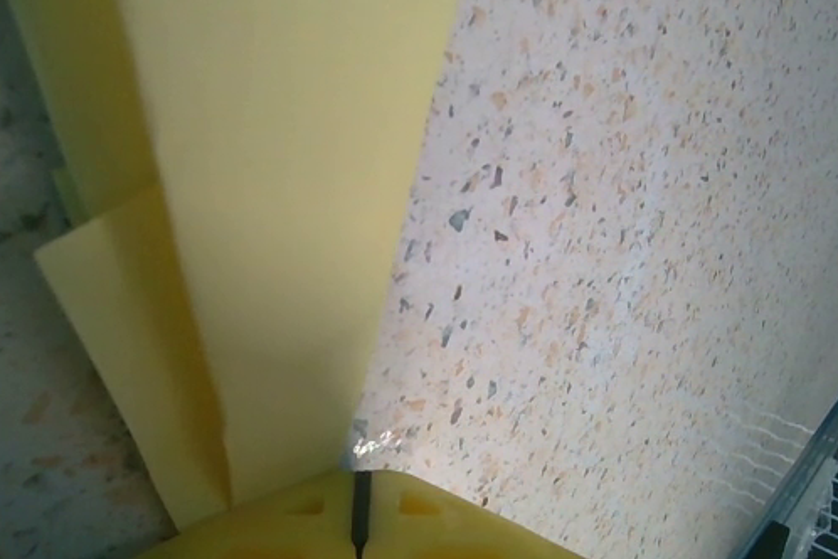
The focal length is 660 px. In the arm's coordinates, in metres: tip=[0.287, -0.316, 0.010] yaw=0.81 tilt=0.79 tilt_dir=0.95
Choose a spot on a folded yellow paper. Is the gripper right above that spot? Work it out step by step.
Folded yellow paper: pixel (285, 115)
Going straight down, the gripper lands at: (347, 496)
Gap right in the picture ~ -0.014 m
Gap up in the picture ~ 0.057 m
Picture right, in the arm's axes = (cos(yaw), sin(yaw)) = (cos(0.81), sin(0.81)) = (0.689, 0.724)
Picture up, in the arm's axes = (-sin(yaw), cos(yaw)) = (-0.724, 0.689)
Move = gap right * picture right + gap up * picture up = -0.014 * (0.689, 0.724) + 0.057 * (-0.724, 0.689) = (-0.051, 0.029) m
Target = tip + move = (0.287, -0.316) + (-0.051, 0.029) = (0.236, -0.287) m
Length of the move = sqrt((-0.051)**2 + 0.029**2) = 0.059 m
Lined up (within 0.02 m)? 0.059 >= 0.02, so no
